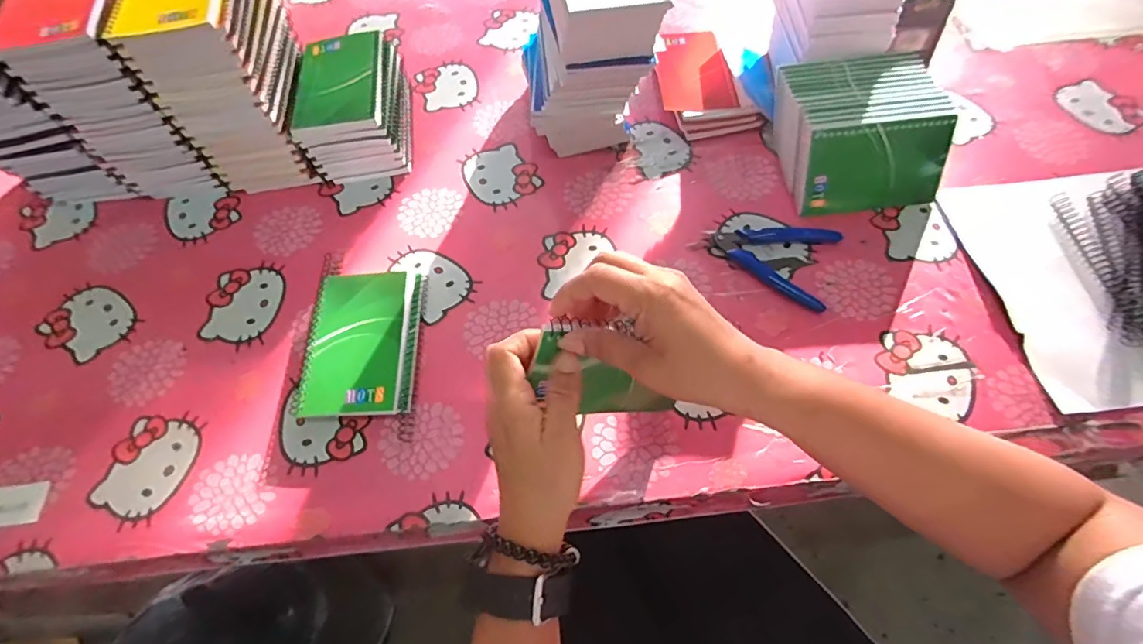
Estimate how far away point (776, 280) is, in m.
0.464
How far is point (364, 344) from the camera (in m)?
0.432
